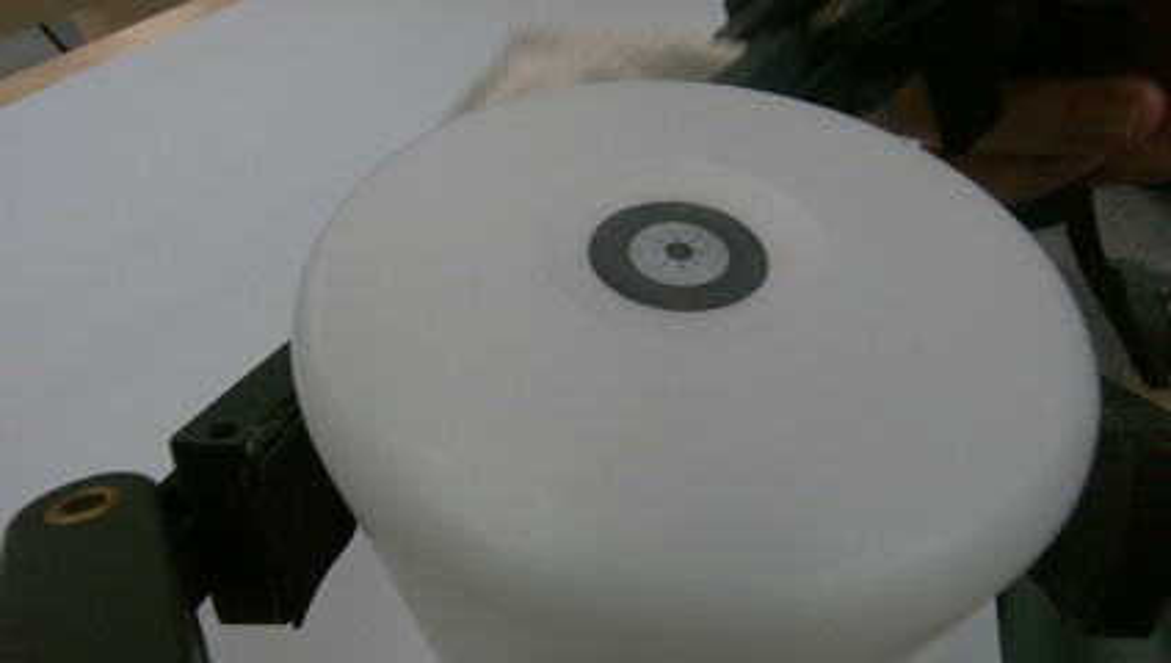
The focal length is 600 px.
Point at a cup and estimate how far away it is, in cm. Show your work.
Position in the image: (691, 401)
Edges: (294, 372), (1095, 372)
Apparent span = 1095 − 294 = 801 px
Real span ≈ 7.8 cm
Depth = focal length × real span ÷ apparent span = 600 × 7.8 ÷ 801 = 5.8 cm
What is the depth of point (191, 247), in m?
0.254
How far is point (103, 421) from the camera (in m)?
0.195
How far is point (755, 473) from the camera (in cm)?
5.0
